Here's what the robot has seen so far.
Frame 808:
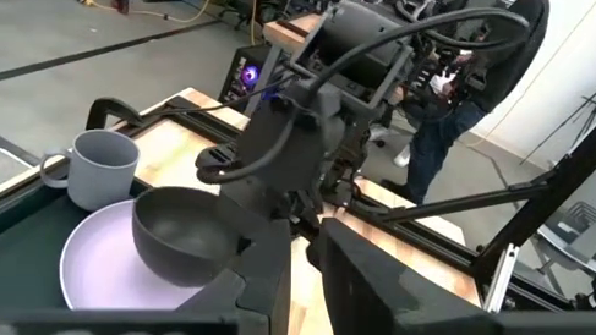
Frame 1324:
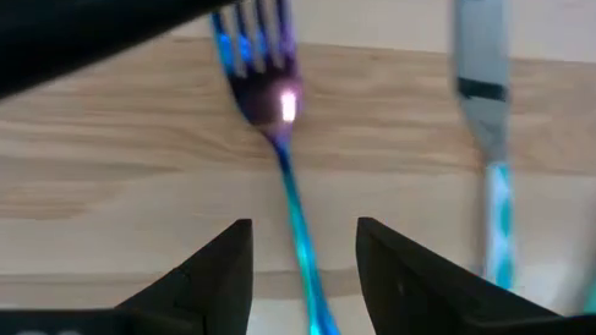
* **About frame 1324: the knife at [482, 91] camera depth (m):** 0.16
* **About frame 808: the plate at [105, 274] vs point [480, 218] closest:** plate at [105, 274]
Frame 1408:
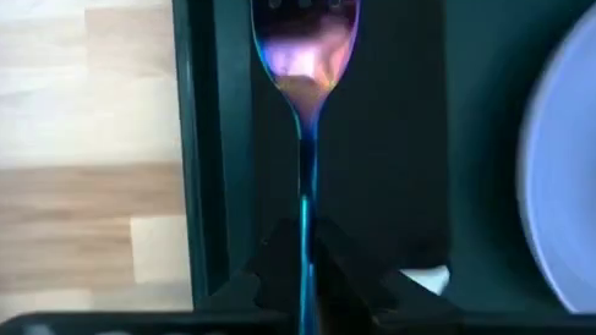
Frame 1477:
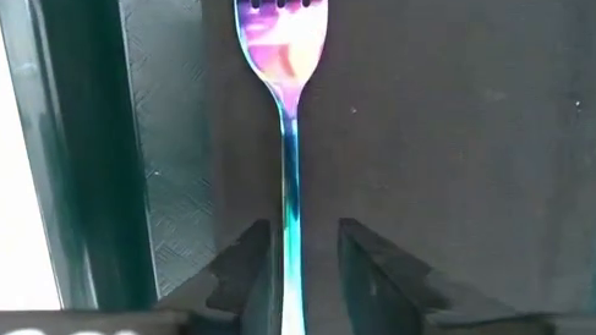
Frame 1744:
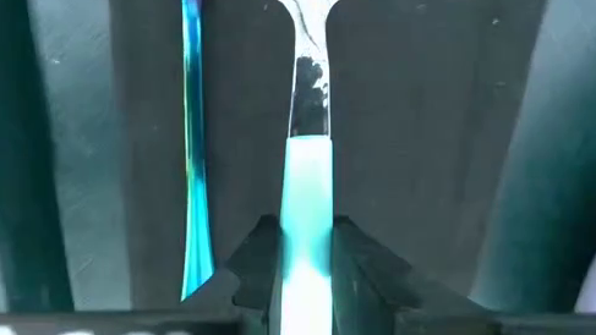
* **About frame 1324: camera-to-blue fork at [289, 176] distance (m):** 0.16
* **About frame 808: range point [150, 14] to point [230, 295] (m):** 4.82
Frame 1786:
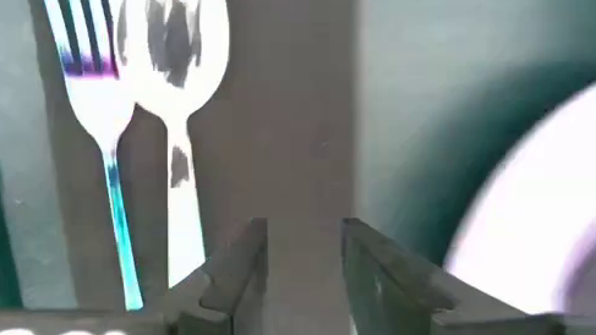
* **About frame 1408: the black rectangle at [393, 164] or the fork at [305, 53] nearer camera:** fork
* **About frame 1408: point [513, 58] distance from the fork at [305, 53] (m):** 0.23
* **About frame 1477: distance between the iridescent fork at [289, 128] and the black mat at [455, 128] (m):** 0.05
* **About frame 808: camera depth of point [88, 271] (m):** 0.45
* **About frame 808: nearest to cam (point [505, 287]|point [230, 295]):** point [230, 295]
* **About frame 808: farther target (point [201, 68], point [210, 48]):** point [210, 48]
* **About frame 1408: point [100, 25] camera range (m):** 0.24
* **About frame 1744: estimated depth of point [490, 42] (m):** 0.13
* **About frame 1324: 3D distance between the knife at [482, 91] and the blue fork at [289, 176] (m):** 0.08
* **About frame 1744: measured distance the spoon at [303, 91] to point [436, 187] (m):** 0.07
